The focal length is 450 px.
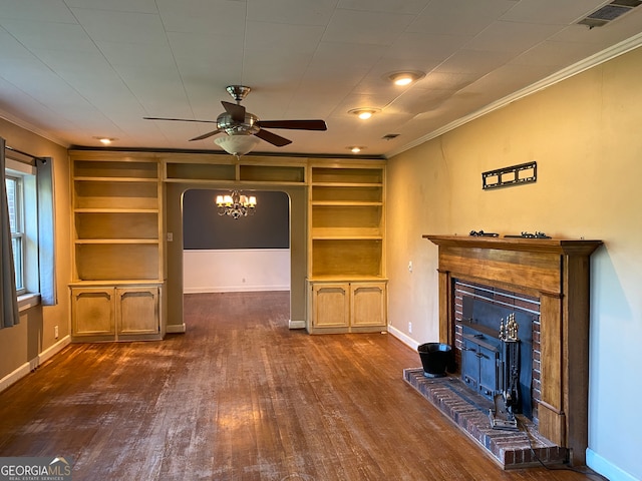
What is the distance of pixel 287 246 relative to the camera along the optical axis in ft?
35.8

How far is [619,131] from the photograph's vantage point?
100 inches

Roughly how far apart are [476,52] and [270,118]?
209 centimetres

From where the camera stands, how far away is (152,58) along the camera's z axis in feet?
8.86

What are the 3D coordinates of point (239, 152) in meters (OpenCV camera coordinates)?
(-0.62, -0.66, 3.35)

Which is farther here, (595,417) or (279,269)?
(279,269)

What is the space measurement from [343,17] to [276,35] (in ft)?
1.32

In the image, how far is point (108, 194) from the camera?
6102mm

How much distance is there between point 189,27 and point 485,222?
2.86 m

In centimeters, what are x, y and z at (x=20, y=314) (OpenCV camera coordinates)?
(-297, 73, 440)

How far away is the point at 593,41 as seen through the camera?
2.47 meters

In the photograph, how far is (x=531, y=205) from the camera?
334cm

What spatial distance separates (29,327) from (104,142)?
2314 millimetres

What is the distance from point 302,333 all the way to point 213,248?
4.91 metres

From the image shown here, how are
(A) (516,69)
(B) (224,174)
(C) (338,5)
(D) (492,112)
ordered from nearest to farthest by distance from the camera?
(C) (338,5), (A) (516,69), (D) (492,112), (B) (224,174)

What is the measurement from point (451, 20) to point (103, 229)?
547cm

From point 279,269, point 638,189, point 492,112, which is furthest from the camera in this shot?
point 279,269

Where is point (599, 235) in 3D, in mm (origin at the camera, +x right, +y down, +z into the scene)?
(1679, -27, 2686)

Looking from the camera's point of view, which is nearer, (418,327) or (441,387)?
(441,387)

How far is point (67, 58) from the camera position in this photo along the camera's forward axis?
2727 millimetres

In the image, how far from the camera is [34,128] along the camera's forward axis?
4.64 metres

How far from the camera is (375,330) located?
6.46m

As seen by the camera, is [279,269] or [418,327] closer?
[418,327]
